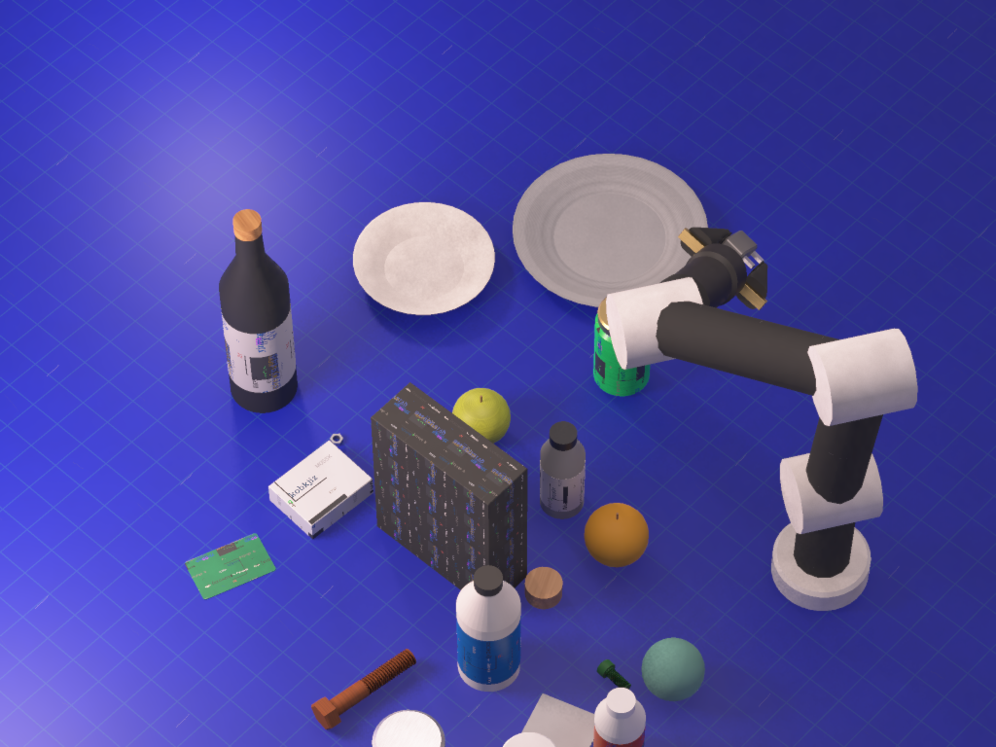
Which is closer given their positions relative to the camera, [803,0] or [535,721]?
[535,721]

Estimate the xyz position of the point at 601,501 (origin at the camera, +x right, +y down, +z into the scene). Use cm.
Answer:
(11.4, 14.1, 373.8)

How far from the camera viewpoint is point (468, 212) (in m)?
3.974

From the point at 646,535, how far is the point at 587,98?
2.152 feet

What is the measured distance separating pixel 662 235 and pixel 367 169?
0.361 m

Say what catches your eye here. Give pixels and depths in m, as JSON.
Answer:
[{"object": "ball", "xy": [673, 669], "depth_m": 3.541}, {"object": "bolt", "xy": [361, 690], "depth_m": 3.572}]

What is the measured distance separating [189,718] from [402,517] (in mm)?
314

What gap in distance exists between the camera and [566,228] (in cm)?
395.5

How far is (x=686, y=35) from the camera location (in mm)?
4133

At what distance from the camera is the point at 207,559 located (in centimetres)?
369.5

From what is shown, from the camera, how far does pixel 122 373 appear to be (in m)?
3.841

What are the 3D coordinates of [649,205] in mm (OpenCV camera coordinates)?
(177, -196, 3974)

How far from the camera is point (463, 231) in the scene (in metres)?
3.941

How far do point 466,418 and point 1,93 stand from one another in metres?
0.763

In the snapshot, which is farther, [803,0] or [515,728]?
[803,0]

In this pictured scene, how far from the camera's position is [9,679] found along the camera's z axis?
3609 millimetres

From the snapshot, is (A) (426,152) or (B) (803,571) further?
(A) (426,152)

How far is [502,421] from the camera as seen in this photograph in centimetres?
374.6
